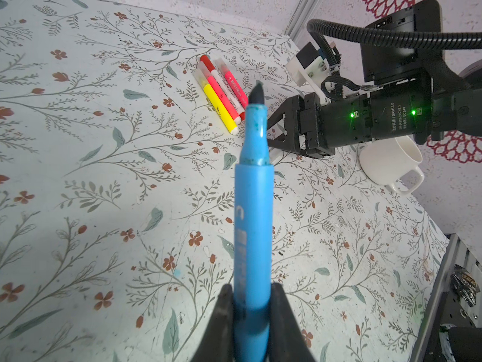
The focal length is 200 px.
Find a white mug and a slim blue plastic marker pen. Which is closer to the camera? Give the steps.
White mug: at (389, 157), depth ≈ 42.0 cm
Slim blue plastic marker pen: at (255, 170), depth ≈ 6.6 cm
Compare the depths: 6.6 < 42.0
Closer to the camera: slim blue plastic marker pen
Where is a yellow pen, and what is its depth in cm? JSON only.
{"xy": [225, 116], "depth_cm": 33.8}
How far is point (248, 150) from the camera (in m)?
0.068
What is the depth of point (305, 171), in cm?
38.0
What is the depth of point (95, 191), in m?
0.214
